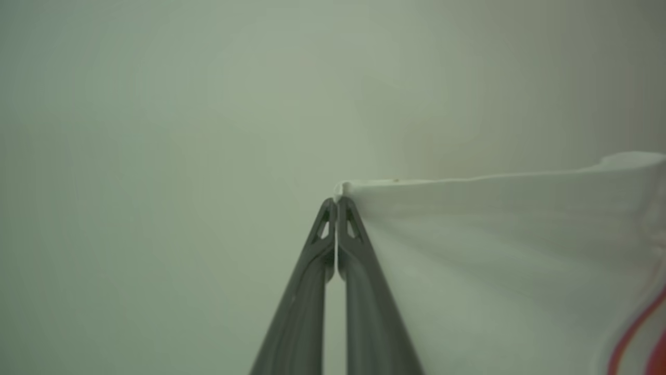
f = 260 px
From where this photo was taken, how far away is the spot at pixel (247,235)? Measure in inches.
The camera sees the spot at pixel (247,235) at a depth of 15.6 in.
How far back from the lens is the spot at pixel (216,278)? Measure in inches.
In this image, the depth of the spot at pixel (216,278) is roughly 15.2 in.
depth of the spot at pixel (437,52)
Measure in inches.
In camera coordinates, the spot at pixel (437,52) has a depth of 17.7 in.
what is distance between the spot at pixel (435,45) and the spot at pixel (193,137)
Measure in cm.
The 3D distance between the spot at pixel (435,45) and the spot at pixel (193,137) comes to 44.7 cm.
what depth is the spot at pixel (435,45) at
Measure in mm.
Measured from the camera, the spot at pixel (435,45) is 450 mm away.
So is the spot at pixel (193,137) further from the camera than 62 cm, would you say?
Nope
